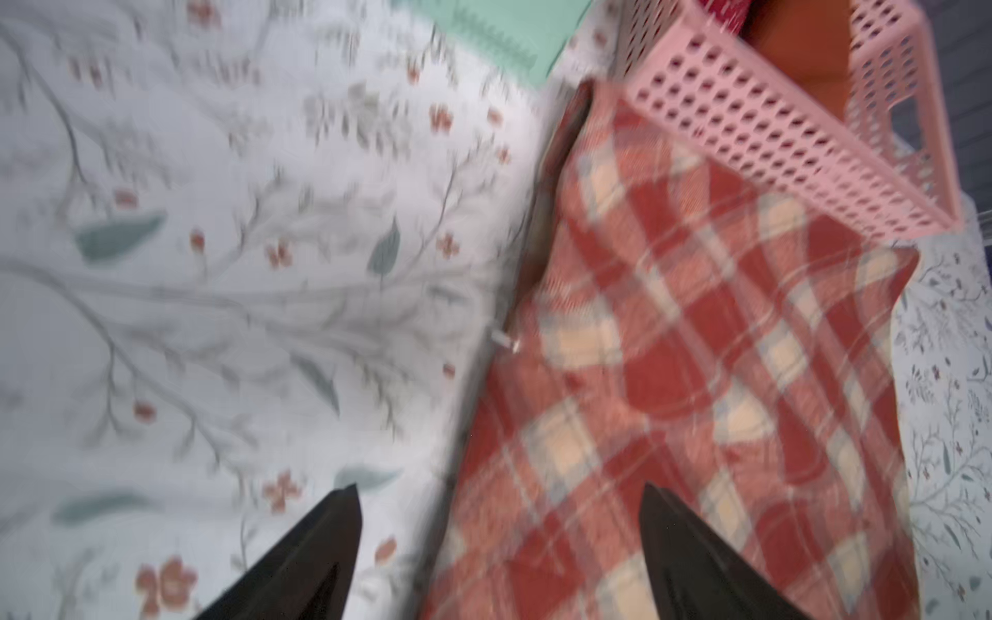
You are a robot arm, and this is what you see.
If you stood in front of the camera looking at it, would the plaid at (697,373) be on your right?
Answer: no
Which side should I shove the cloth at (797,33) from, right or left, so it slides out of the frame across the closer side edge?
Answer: left
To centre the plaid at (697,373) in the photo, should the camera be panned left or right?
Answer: right
